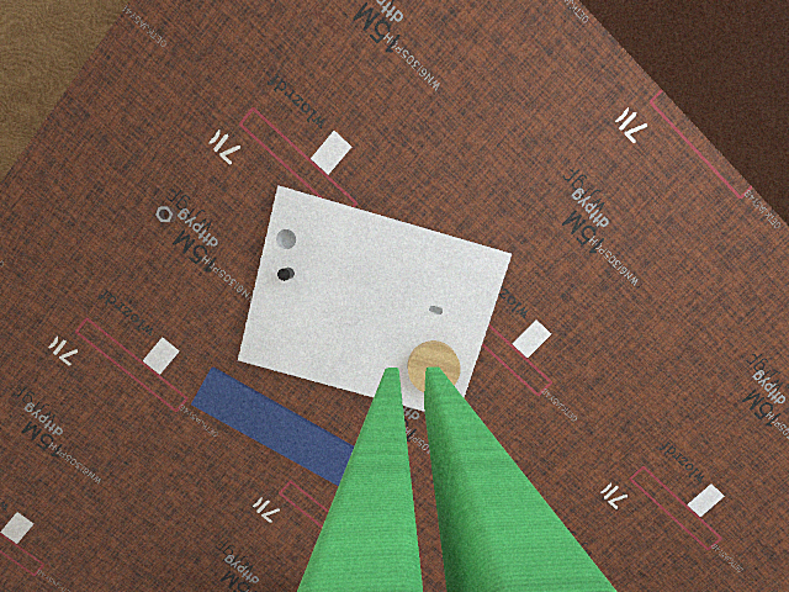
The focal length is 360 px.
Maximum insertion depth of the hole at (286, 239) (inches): 0.4
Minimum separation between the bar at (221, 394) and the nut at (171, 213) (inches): 4.0
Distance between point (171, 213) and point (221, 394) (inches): 4.9
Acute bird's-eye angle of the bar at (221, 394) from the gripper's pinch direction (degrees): 32
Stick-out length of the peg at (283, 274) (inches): 0.4
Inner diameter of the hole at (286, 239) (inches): 0.5
